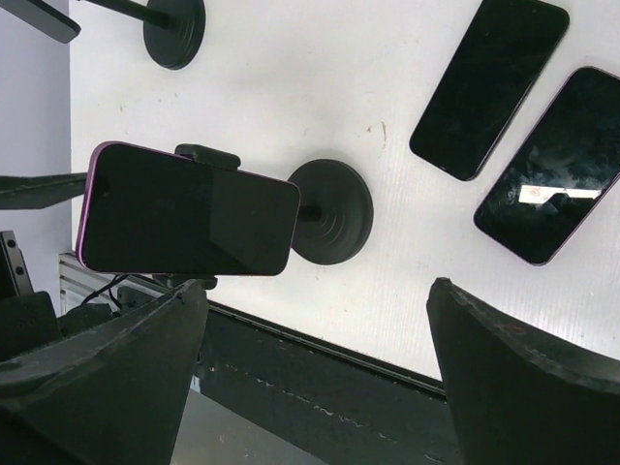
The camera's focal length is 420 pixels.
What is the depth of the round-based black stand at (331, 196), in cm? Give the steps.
Actual span ≈ 10.8 cm
Edges: (329, 160), (335, 263)
Span in the image = sqrt((335 - 329)^2 + (263 - 160)^2) = 103 px
Depth = focal length * actual span / span in the image = 420 * 10.8 / 103 = 44.0 cm
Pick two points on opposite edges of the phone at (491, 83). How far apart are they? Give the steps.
Actual span ≈ 7.0 cm
Edges: (451, 60), (521, 101)
Span in the image = sqrt((521 - 451)^2 + (101 - 60)^2) = 81 px
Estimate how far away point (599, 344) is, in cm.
32.4
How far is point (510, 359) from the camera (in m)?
0.086
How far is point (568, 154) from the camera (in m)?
0.317
